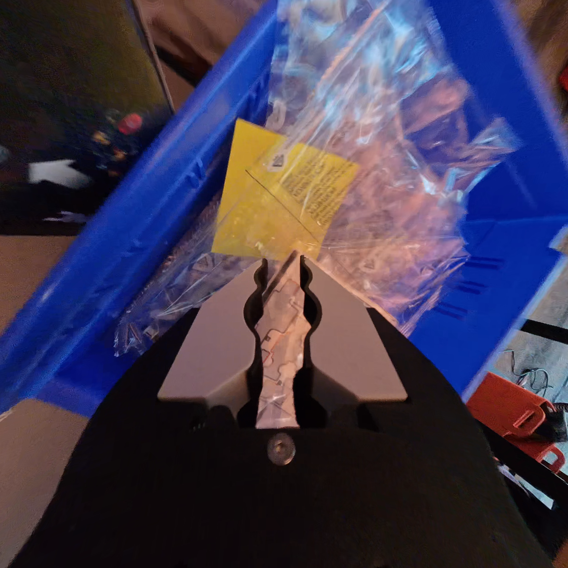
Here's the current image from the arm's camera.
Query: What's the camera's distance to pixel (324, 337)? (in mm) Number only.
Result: 81
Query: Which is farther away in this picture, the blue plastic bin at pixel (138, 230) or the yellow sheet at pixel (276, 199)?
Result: yellow sheet
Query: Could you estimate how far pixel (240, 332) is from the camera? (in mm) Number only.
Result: 83
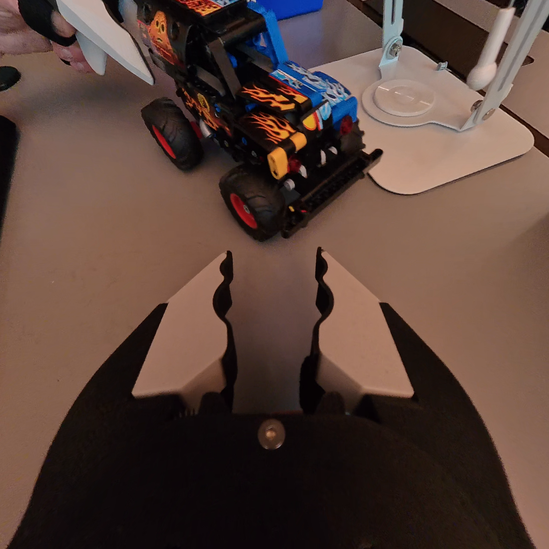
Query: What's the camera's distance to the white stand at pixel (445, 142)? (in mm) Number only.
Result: 227
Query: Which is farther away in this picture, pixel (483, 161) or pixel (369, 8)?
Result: pixel (369, 8)
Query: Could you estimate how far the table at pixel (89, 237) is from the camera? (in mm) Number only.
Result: 206
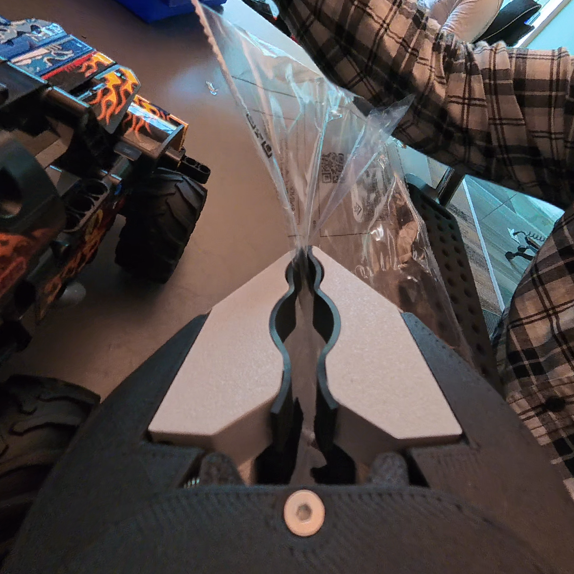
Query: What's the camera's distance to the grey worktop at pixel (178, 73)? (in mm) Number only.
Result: 304
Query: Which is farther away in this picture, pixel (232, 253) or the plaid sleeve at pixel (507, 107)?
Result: plaid sleeve at pixel (507, 107)
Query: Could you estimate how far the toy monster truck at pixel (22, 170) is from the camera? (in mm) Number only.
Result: 69
